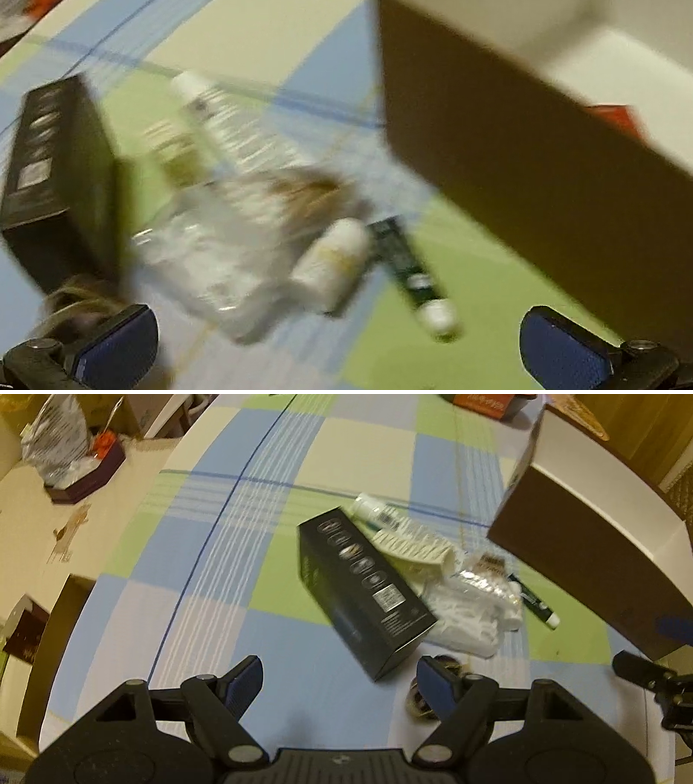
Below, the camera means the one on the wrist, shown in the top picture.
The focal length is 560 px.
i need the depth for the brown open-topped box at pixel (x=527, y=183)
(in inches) ~9.9in
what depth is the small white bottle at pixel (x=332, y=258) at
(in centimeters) ~27.6cm
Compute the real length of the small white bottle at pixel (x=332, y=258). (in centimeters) ~5.4cm
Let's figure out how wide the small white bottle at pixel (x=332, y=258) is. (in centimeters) ~3.1cm
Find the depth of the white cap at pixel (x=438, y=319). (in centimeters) ~25.8cm
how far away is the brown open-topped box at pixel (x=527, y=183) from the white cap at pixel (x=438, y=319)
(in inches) ~3.0in
